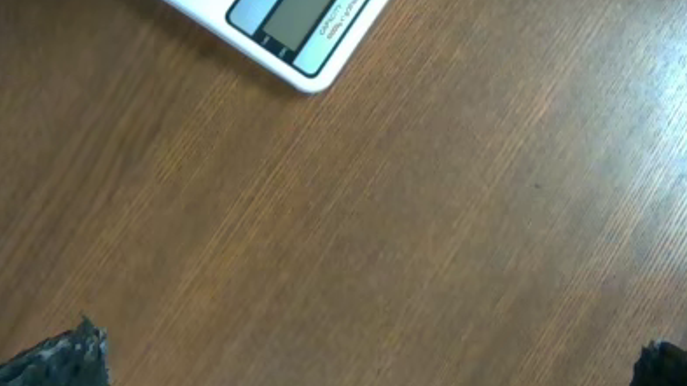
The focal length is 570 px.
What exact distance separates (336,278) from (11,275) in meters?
0.17

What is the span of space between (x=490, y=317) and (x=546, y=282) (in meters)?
0.04

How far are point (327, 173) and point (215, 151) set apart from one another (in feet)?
0.20

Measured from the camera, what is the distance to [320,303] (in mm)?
301

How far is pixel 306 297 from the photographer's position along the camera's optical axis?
0.30 meters

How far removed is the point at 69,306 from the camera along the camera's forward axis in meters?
0.30

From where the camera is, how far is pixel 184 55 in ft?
1.02

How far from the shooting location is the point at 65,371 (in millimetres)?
87

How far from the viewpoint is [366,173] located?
0.31 meters

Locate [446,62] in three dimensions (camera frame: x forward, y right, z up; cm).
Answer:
(31.0, 5.7, 7.3)

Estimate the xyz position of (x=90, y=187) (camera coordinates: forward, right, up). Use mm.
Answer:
(305, -132, 3)

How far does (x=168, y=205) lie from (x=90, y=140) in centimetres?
5.5

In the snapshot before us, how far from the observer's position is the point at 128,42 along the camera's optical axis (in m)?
0.31

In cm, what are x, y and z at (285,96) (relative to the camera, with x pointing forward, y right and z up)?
(30.9, -3.1, 5.2)

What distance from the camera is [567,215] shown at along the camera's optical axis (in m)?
0.30

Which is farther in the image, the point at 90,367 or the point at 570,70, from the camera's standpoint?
the point at 570,70

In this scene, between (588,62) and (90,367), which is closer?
(90,367)

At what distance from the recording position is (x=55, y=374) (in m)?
0.08

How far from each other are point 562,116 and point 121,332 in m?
0.26

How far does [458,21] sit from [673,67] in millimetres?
127

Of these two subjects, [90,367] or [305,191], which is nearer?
[90,367]
